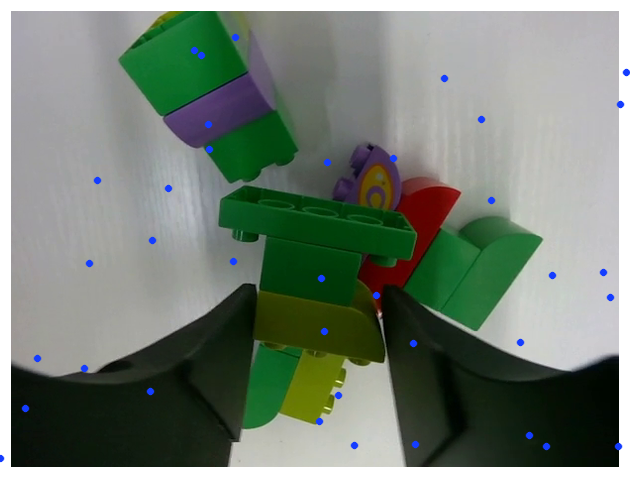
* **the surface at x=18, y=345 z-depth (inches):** 8.5
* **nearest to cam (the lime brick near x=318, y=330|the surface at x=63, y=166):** lime brick near x=318, y=330
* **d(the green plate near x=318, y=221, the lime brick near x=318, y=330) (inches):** 1.5
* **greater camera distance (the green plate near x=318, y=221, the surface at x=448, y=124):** surface at x=448, y=124
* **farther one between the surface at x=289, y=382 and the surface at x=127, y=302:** surface at x=127, y=302
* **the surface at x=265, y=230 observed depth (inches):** 4.9
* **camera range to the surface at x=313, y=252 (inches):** 5.0
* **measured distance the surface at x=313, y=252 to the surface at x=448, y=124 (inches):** 3.7
